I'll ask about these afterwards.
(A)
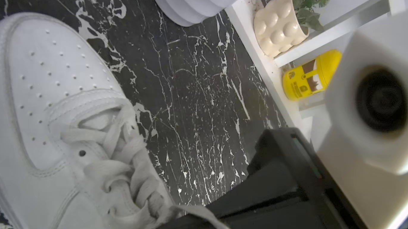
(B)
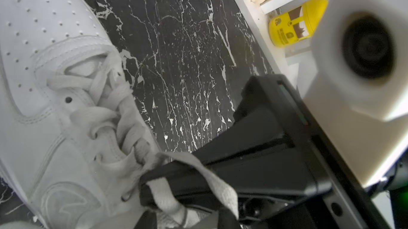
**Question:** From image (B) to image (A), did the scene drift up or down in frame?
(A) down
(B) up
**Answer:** A

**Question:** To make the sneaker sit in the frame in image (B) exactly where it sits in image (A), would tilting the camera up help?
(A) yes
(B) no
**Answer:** A

